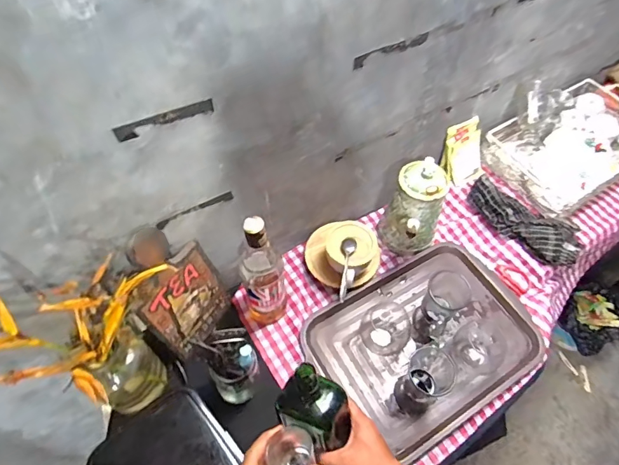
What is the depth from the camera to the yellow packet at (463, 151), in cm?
100.1
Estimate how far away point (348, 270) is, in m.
0.788
